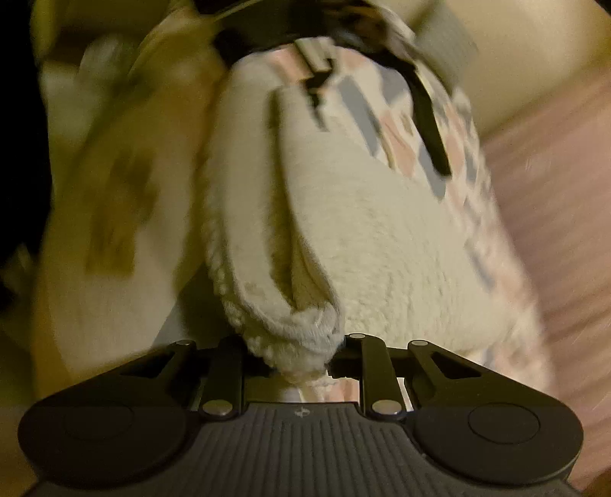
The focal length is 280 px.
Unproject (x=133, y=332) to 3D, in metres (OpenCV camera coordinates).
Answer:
(-0.075, 0.031, 0.107)

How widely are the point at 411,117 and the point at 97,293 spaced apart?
28.89 inches

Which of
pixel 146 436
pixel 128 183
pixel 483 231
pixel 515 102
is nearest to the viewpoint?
pixel 146 436

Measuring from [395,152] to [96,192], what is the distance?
0.49 m

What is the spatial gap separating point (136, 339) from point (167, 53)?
0.26 metres

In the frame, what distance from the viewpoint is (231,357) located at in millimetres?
83

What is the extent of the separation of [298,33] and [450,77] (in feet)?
4.29

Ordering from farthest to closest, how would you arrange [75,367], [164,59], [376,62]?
[376,62], [164,59], [75,367]

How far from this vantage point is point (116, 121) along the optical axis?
5.81 inches

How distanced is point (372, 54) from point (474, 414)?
72.2cm

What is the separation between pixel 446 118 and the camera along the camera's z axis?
0.90 metres

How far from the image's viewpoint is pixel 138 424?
0.148 ft

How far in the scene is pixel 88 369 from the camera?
9.3cm

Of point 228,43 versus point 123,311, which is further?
point 228,43

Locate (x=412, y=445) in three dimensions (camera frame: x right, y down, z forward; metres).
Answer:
(0.021, 0.036, 0.044)

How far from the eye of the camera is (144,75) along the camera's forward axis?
17.7cm

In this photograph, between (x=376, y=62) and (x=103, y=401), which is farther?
(x=376, y=62)

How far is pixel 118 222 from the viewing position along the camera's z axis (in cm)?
12.7

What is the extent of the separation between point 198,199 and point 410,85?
0.72m

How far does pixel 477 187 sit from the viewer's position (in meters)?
0.92

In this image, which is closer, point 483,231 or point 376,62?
point 376,62

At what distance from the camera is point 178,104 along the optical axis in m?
0.18

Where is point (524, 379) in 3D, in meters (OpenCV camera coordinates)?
(0.594, 0.320, 0.554)
